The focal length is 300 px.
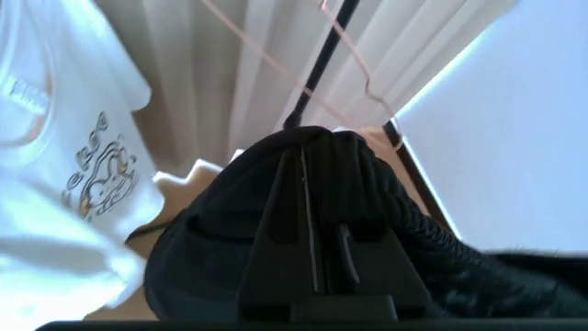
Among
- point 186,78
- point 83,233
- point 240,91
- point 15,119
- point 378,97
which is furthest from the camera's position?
point 378,97

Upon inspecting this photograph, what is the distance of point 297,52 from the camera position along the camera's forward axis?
89.6cm

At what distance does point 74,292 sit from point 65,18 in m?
0.362

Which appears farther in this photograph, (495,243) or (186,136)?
(495,243)

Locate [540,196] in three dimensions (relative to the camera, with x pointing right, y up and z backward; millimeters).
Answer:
(953, -117, -1129)

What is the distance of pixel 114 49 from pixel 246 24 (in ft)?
1.058

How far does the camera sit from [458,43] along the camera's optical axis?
3.993 ft

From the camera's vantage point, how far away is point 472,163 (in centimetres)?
135.9

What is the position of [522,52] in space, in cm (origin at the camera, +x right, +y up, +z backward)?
(84.3, 40.9, -108.0)

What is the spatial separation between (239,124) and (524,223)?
122.1 centimetres

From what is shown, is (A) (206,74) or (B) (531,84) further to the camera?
(B) (531,84)

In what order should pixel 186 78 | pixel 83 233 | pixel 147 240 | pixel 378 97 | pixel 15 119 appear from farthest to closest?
pixel 378 97 → pixel 147 240 → pixel 186 78 → pixel 83 233 → pixel 15 119

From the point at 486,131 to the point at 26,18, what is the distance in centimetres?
146.0

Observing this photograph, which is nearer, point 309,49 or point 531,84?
point 309,49

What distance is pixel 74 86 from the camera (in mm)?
428

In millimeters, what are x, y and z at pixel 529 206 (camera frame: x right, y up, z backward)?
(947, -161, -1175)

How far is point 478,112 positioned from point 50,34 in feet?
4.690

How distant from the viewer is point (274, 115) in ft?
3.914

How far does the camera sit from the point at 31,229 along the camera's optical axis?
0.339 metres

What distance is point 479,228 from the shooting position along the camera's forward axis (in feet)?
4.596

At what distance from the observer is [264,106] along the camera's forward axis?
1.140m

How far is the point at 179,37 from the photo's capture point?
683 millimetres

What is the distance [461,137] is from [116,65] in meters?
1.386
